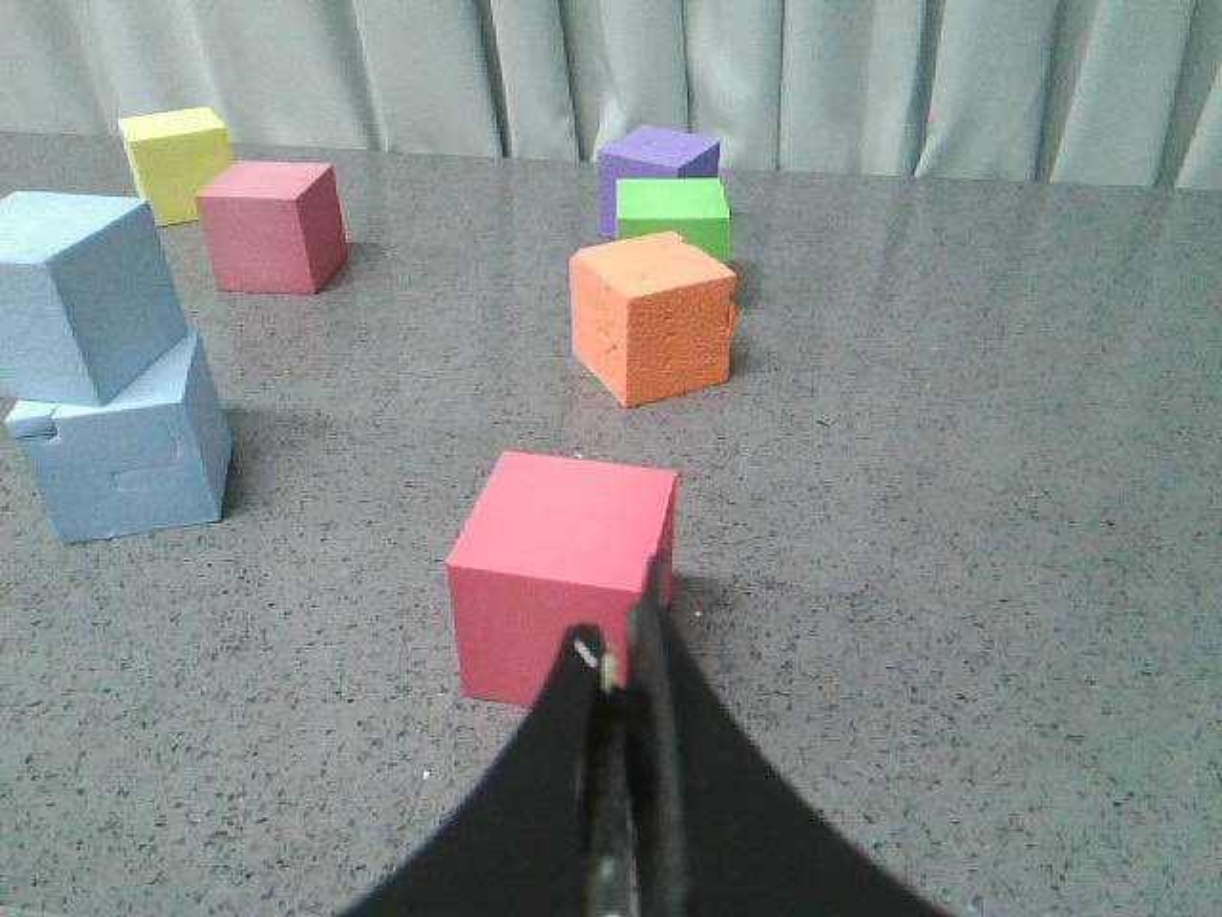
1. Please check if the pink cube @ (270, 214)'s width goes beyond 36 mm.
yes
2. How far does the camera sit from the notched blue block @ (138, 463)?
around 371 mm
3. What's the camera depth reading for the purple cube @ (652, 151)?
around 604 mm
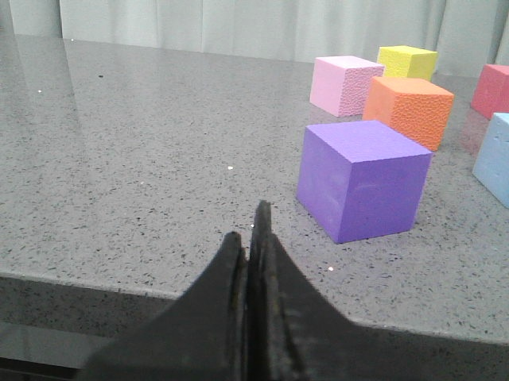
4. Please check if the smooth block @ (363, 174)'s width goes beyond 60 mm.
yes
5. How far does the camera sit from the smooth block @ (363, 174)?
around 233 mm
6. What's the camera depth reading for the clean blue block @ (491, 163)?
around 331 mm
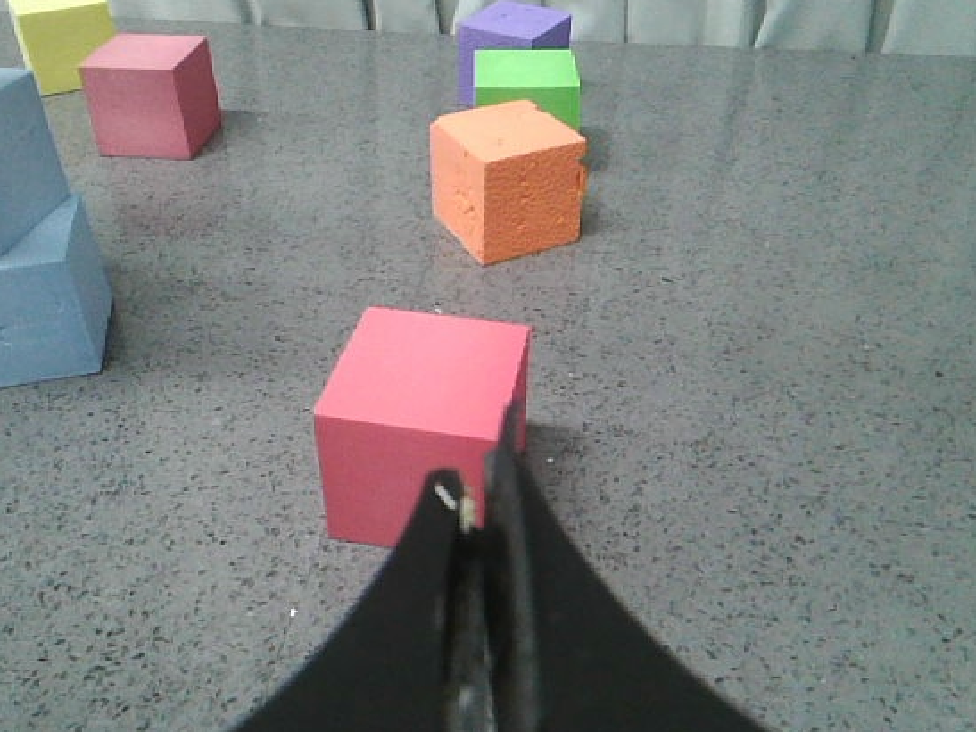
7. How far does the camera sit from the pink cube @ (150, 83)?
around 539 mm
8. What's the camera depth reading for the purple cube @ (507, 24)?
around 600 mm
